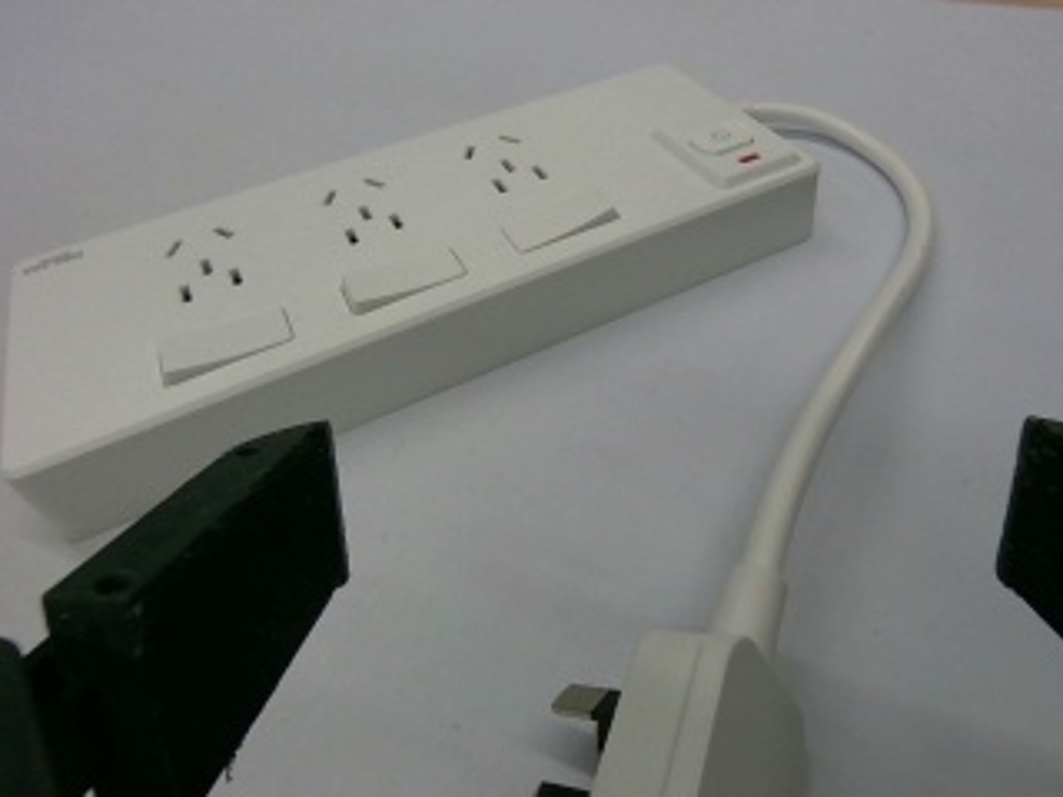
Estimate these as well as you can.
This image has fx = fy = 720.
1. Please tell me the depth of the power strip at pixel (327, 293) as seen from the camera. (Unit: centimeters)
18.0 centimeters
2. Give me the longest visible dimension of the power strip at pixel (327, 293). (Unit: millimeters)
207 millimeters
